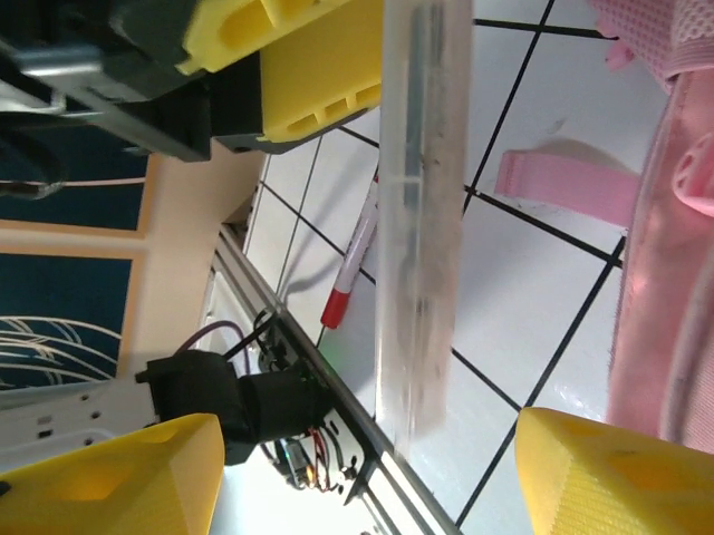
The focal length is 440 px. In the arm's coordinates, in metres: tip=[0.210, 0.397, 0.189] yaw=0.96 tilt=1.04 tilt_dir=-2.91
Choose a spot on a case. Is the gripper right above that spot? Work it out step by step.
Case: pixel (418, 223)
Spot straight below the gripper: (605, 389)
Offset right in the image: about 0.005 m (measured parallel to the ground, though from here the point appears left of the landing spot)
Offset up in the image: about 0.047 m
Image right, in the arm's axes = (cos(yaw), sin(yaw)) = (cos(0.96), sin(0.96)) = (0.574, 0.819)
Image up, in the arm's axes = (-sin(yaw), cos(yaw)) = (-0.819, 0.574)
Move = offset right * image right + offset up * image up = 0.005 * (0.574, 0.819) + 0.047 * (-0.819, 0.574) = (-0.036, 0.031) m
Target = tip + move = (0.210, 0.397) + (-0.036, 0.031) = (0.174, 0.428) m
Length of the move = sqrt((-0.036)^2 + 0.031^2) = 0.048 m
Lined up (within 0.02 m)? 0.048 >= 0.02, so no
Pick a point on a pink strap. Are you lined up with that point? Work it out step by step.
Pink strap: pixel (558, 184)
Spot straight below the gripper: (605, 389)
Offset right in the image: about -0.033 m
Offset up in the image: about 0.098 m
Image right, in the arm's axes = (cos(yaw), sin(yaw)) = (cos(0.96), sin(0.96)) = (0.574, 0.819)
Image up, in the arm's axes = (-sin(yaw), cos(yaw)) = (-0.819, 0.574)
Move = offset right * image right + offset up * image up = -0.033 * (0.574, 0.819) + 0.098 * (-0.819, 0.574) = (-0.099, 0.029) m
Target = tip + move = (0.210, 0.397) + (-0.099, 0.029) = (0.111, 0.426) m
Length of the move = sqrt((-0.099)^2 + 0.029^2) = 0.103 m
Lined up (within 0.02 m)? 0.103 >= 0.02, so no
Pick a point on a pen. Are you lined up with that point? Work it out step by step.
Pen: pixel (351, 268)
Spot straight below the gripper: (605, 389)
Offset right in the image: about -0.229 m
Offset up in the image: about 0.083 m
Image right, in the arm's axes = (cos(yaw), sin(yaw)) = (cos(0.96), sin(0.96)) = (0.574, 0.819)
Image up, in the arm's axes = (-sin(yaw), cos(yaw)) = (-0.819, 0.574)
Move = offset right * image right + offset up * image up = -0.229 * (0.574, 0.819) + 0.083 * (-0.819, 0.574) = (-0.199, -0.140) m
Target = tip + move = (0.210, 0.397) + (-0.199, -0.140) = (0.011, 0.257) m
Length of the move = sqrt((-0.199)^2 + (-0.140)^2) = 0.243 m
Lined up (within 0.02 m)? 0.243 >= 0.02, so no
